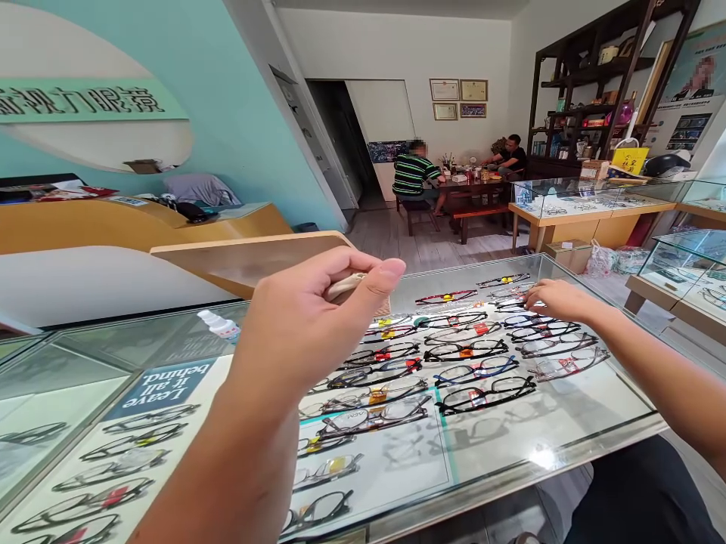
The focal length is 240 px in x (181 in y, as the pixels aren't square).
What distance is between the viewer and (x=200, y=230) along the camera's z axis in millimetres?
1961

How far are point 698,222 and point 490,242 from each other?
167.6cm

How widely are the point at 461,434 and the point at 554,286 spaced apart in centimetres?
42.8

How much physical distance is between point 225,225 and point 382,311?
1.703 m

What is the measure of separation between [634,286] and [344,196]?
3.446 m

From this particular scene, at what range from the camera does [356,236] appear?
305.5 cm

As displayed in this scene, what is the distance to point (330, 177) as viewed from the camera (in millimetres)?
3295

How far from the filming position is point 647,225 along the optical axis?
1241 millimetres

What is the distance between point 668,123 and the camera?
2.966 ft

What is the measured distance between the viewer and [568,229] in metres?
1.336

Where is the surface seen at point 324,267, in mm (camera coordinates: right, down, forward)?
(-22, -4, 189)

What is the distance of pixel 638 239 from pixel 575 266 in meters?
0.733

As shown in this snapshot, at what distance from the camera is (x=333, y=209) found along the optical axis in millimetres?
3058

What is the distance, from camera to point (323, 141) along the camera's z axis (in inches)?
131.91

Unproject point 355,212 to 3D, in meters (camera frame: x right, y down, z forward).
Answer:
(-0.084, -1.202, 4.059)

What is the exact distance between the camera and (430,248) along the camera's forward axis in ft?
7.766

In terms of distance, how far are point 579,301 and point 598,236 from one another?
183.8 centimetres

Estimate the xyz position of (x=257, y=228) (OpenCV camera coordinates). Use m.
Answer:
(-0.579, -0.362, 1.919)
